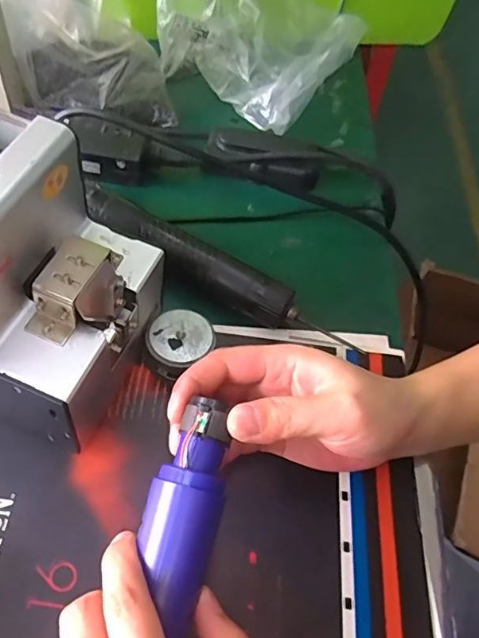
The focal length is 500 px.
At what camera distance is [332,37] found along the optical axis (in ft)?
1.924

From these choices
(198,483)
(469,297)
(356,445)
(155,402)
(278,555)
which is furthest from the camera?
(469,297)

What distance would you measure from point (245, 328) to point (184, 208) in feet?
0.522

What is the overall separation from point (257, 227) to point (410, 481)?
245mm

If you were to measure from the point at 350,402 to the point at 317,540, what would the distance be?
0.104 m

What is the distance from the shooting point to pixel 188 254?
1.300ft

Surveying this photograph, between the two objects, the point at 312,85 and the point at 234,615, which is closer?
the point at 234,615

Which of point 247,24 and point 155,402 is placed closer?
point 155,402

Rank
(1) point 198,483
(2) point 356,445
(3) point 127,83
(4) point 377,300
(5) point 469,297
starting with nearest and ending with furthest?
(1) point 198,483
(2) point 356,445
(4) point 377,300
(3) point 127,83
(5) point 469,297

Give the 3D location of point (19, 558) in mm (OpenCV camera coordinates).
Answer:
(-132, 144, 278)

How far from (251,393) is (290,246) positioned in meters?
0.186

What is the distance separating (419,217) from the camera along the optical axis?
1.912 metres

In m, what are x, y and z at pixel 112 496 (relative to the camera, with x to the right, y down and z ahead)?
(-0.081, 0.114, 0.304)

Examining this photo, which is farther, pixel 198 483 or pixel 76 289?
pixel 76 289

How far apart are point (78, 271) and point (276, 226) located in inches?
8.91

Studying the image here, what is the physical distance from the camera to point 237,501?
0.313 meters

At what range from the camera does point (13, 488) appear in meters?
0.299

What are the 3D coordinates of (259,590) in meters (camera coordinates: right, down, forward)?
(0.012, 0.163, 0.288)

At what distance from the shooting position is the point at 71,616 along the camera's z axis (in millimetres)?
212

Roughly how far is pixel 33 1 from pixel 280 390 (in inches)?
16.39

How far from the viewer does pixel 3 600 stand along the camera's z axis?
0.263 meters

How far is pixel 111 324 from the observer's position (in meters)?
0.296

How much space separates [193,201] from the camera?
0.495 meters
